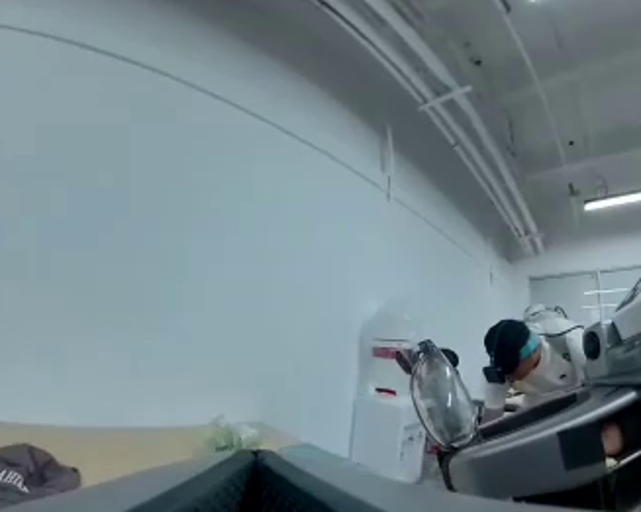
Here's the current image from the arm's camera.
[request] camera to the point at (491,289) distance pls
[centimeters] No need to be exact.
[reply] Around 398 centimeters.
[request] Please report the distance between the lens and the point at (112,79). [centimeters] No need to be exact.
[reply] 102 centimeters, roughly.
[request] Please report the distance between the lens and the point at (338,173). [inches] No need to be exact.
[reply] It's about 76 inches away.
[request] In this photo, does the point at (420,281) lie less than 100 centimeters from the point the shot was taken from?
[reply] no
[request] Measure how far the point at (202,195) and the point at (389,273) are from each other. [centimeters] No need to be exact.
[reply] That's roughly 139 centimeters.
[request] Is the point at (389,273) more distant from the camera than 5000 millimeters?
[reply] no
